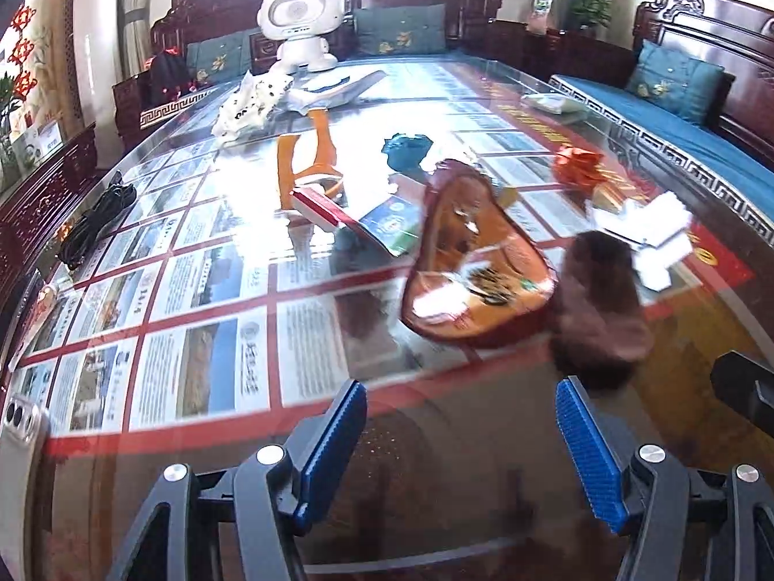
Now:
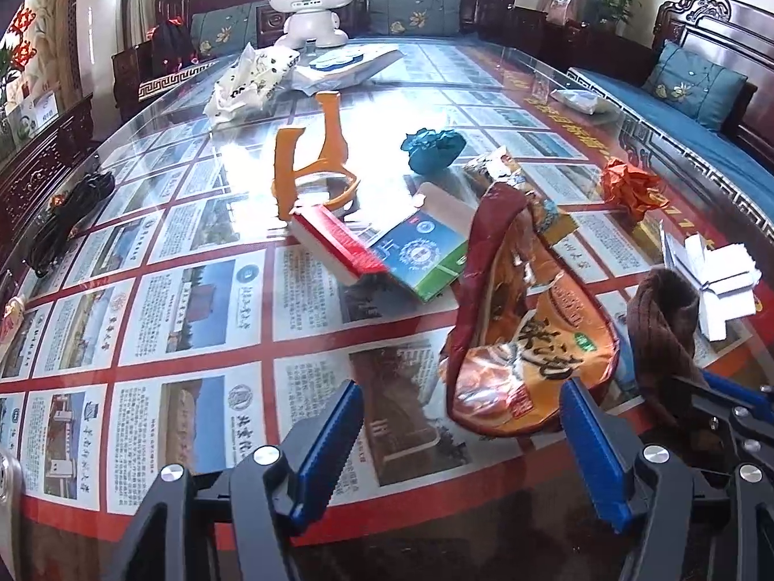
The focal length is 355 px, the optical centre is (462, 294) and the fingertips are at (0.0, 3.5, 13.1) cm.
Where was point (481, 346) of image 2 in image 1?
[429, 272]
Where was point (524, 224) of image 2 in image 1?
[468, 188]
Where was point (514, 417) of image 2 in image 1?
[457, 328]
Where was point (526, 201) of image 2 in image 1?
[474, 175]
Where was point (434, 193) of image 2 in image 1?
[405, 182]
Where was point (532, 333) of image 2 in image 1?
[481, 275]
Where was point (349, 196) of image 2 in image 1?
[338, 189]
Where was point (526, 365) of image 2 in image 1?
[472, 295]
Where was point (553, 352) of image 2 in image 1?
[498, 289]
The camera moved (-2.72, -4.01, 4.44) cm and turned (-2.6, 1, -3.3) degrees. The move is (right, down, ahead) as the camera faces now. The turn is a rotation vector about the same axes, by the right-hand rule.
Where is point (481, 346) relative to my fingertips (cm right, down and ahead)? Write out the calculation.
Match in image 1: (429, 272)
Lens distortion: small
With the camera's turn undone = (429, 272) rotated by (2.6, -1, 3.3) degrees = (424, 254)
Shift in y = 254 - 346 = -92 px
Pixels from centre = 254 - 294 = -40 px
Depth = (focal length * move down - pixels from centre * move ahead) / shift = (355 * (-4.01) - (-40) * 4.44) / (-92) = (-1423.55 - (-177.6)) / (-92) = -1245.95 / (-92) = 13.5 cm
Right of the camera = (x - centre x) * depth / focal length = (481 - 462) * 13.5 / 355 = 0.7 cm
Down from the camera = (y - centre y) * depth / focal length = (346 - 294) * 13.5 / 355 = 2.0 cm
From the fingertips = (right, down, depth) - fingertips = (0.7, 2.0, 13.5) - (0.0, 3.5, 13.1) = (0.7, -1.5, 0.4) cm
If I closed now, would that point be between the fingertips? maybe
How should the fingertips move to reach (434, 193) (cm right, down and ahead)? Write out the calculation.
Match in image 1: (405, 182)
Lens distortion: too large to triangulate
Estimated depth ≈ 22.5 cm
Right of the camera ≈ -1.9 cm
Down from the camera ≈ -6.6 cm
From the fingertips = (right, down, depth) - fingertips = (-1.9, -6.6, 22.5) - (0.0, 3.5, 13.1) = (-1.9, -10.1, 9.4) cm
If I closed now, would that point be between the fingertips? no
